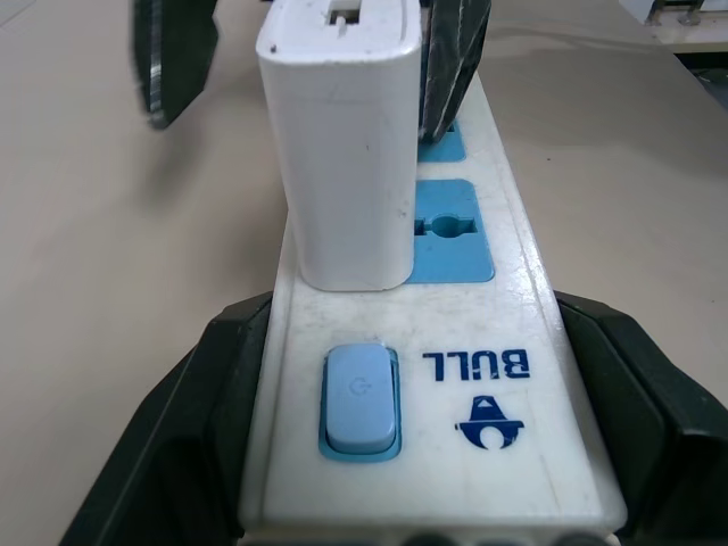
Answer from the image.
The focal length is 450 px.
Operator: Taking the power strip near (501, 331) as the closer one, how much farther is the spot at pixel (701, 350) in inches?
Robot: 1.5
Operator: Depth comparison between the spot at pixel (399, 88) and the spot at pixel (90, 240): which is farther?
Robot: spot at pixel (90, 240)
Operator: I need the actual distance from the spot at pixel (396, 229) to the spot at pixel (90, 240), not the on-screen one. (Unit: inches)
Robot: 4.6
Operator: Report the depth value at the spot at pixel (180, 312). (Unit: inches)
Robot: 5.0
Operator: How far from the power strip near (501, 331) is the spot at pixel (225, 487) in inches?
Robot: 2.0
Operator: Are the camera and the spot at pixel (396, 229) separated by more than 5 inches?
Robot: Nope.
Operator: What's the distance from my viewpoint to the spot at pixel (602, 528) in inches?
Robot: 2.5
